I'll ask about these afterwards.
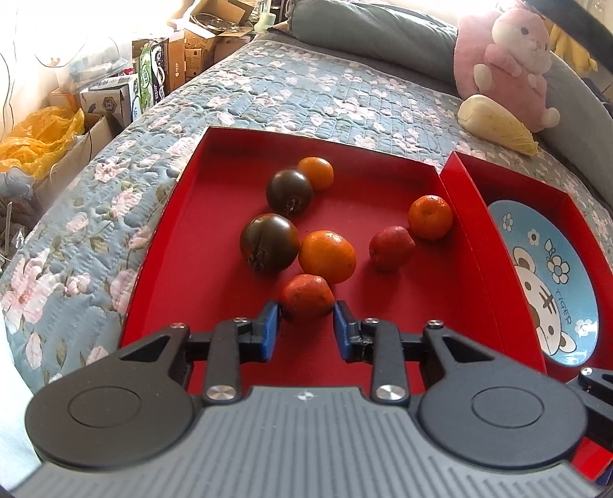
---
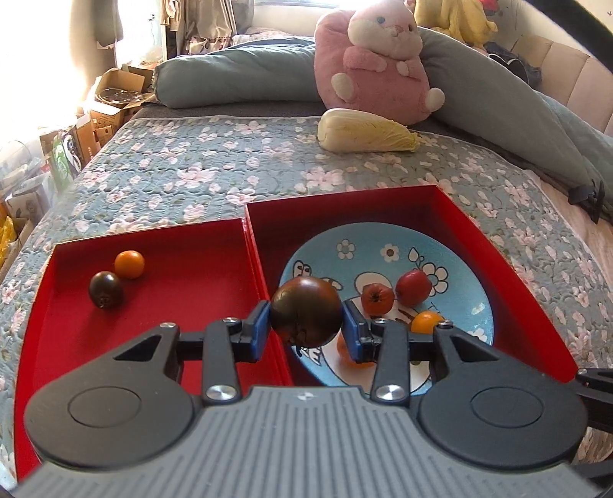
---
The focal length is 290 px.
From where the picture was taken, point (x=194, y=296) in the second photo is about 25.6 centimeters away.
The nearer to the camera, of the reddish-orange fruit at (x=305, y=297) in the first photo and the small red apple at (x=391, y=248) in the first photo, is the reddish-orange fruit.
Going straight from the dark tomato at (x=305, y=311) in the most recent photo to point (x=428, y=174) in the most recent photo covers 43.0 centimeters.
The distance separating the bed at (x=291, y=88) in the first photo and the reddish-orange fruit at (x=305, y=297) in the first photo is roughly 37.0 centimeters.
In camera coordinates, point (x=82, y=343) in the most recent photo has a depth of 19.3 centimeters.
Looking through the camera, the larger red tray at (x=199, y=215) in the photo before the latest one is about 21.1 centimeters away.
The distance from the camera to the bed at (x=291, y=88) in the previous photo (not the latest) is 40.0 centimeters.
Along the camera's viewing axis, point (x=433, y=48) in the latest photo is 63.2 centimeters out.
